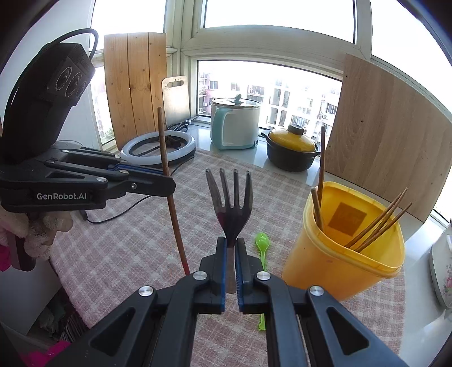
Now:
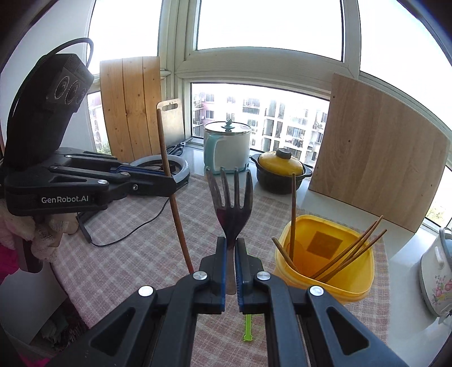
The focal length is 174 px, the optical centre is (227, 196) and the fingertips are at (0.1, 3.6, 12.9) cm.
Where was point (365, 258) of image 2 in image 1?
[392, 233]
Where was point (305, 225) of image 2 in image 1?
[329, 194]
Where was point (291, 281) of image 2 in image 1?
[323, 252]
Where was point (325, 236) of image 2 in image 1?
[349, 208]
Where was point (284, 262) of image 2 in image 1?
[316, 228]
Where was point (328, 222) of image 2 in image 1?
[353, 191]
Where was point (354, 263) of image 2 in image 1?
[381, 238]
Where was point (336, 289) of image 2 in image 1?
[372, 261]
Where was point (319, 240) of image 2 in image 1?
[343, 212]
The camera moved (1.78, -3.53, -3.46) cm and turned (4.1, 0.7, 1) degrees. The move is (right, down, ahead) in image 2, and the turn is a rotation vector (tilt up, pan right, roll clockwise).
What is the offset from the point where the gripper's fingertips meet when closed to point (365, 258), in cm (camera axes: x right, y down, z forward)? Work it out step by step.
Match in image 1: (392, 233)
Lens distortion: too large to triangulate
Depth by eye: about 18.3 cm
Right of the camera: about 20.5 cm
Down from the camera: about 9.1 cm
From the fingertips = (right, down, depth) - fingertips = (20.5, 9.1, 18.3) - (0.1, 3.6, 12.9) = (20.4, 5.5, 5.4) cm
If I closed now, would that point be between the fingertips? no
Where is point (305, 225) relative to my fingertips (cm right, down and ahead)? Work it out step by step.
Match in image 1: (329, 194)
Lens distortion: too large to triangulate
Depth by eye: about 24.8 cm
Right of the camera: about 12.2 cm
Down from the camera: about 4.6 cm
From the fingertips = (right, down, depth) - fingertips = (12.2, 4.6, 24.8) - (0.1, 3.6, 12.9) = (12.1, 1.0, 11.9) cm
If I closed now, would that point be between the fingertips? no
